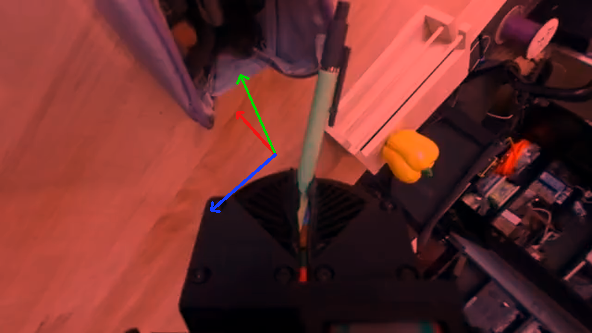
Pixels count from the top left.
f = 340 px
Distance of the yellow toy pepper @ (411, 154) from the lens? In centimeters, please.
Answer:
Approx. 38 centimetres.
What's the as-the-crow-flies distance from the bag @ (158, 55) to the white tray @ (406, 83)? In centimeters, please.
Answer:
Approx. 32 centimetres.
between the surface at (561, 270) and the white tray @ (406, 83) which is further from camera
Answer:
The surface at (561, 270).
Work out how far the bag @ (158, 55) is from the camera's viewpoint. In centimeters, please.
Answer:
Approx. 16 centimetres.
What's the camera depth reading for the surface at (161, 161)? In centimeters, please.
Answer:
Approx. 30 centimetres.
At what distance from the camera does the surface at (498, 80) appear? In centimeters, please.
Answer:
Approx. 214 centimetres.
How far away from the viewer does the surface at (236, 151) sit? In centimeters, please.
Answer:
Approx. 35 centimetres.
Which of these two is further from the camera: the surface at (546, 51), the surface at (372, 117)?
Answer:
The surface at (546, 51).
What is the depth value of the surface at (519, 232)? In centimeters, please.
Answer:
Approx. 330 centimetres.
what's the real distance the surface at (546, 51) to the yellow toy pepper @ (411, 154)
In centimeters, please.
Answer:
Approx. 370 centimetres.
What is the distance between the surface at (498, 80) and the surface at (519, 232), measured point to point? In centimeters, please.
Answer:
Approx. 189 centimetres.
